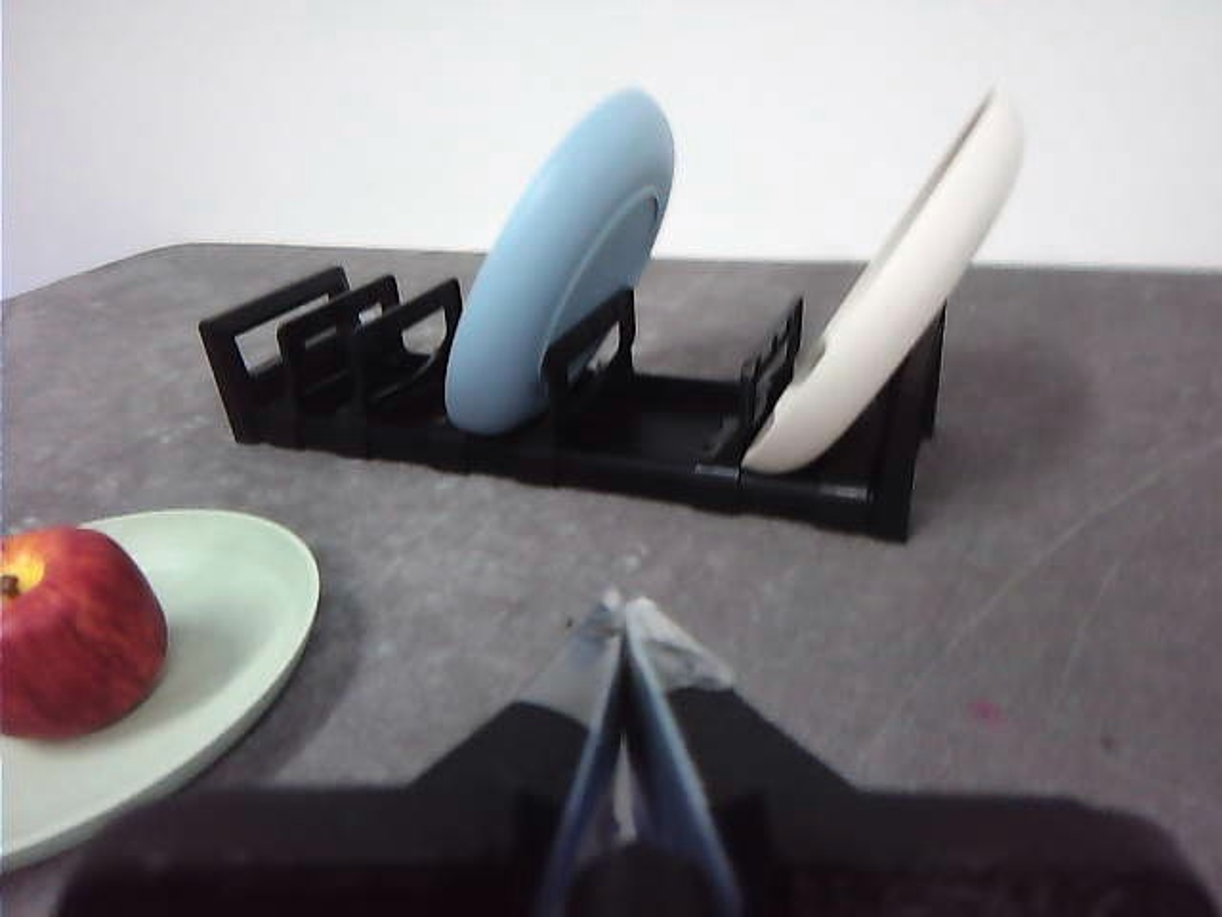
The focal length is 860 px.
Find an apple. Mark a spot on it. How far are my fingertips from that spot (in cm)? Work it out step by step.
Where the fingertips would meet: pixel (625, 622), depth ≈ 13.4 cm
Apple: pixel (75, 633), depth ≈ 29.2 cm
Forward = object depth − fingertip depth = 29.2 − 13.4 = 15.8 cm
Right of the fingertips ≈ -18.6 cm
Down from the fingertips ≈ 3.4 cm
Total distance = √(forward² + right² + down²) = √(15.8² + (-18.6)² + 3.4²) = 24.6 cm
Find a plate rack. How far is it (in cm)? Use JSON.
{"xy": [631, 430], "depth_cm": 49.7}
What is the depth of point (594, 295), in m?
0.45
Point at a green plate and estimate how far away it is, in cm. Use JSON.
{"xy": [231, 595], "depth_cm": 38.8}
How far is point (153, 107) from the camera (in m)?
0.93
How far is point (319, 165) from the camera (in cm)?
89.4
